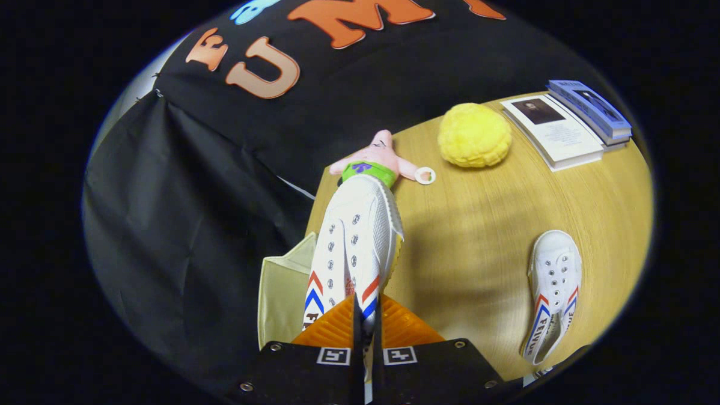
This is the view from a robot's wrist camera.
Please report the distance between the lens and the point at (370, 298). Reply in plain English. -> The z-distance from the camera to the point at (370, 298) is 116 mm.
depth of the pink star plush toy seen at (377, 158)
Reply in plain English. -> Along the camera's viewing axis, the pink star plush toy seen at (377, 158) is 441 mm out.
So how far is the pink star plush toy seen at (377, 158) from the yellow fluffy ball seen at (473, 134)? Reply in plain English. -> The real-world distance between the pink star plush toy seen at (377, 158) and the yellow fluffy ball seen at (473, 134) is approximately 221 mm.
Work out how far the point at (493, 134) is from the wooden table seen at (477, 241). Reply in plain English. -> The 3D distance between the point at (493, 134) and the wooden table seen at (477, 241) comes to 226 mm.
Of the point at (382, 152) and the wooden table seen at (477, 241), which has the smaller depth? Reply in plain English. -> When the point at (382, 152) and the wooden table seen at (477, 241) are compared by distance to the camera, the closer is the wooden table seen at (477, 241).
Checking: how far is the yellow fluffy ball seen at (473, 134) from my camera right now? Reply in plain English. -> Seen from the camera, the yellow fluffy ball seen at (473, 134) lies at a depth of 299 mm.
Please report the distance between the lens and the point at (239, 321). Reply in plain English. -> The scene depth at the point at (239, 321) is 568 mm.
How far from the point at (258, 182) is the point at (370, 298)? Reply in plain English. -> The distance from the point at (370, 298) to the point at (258, 182) is 928 mm.
